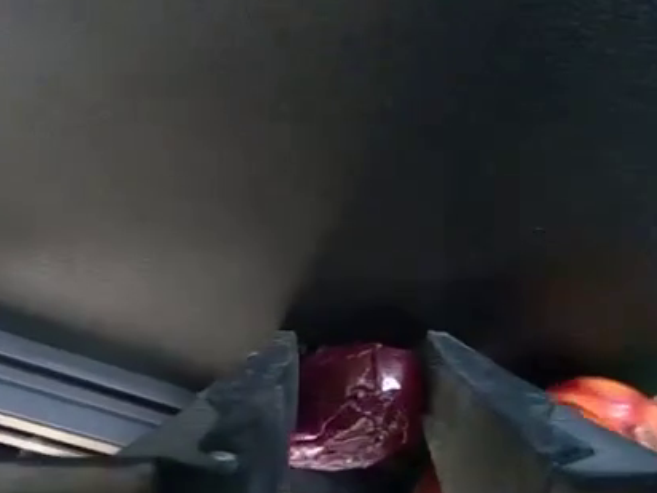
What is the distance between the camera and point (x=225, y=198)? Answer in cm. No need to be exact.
9 cm
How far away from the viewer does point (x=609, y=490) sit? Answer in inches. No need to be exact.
2 in
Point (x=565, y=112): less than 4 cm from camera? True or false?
false
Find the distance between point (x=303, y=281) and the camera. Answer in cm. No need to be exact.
11 cm
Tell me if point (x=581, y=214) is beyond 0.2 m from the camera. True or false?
false
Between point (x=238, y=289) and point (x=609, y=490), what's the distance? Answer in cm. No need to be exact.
8 cm
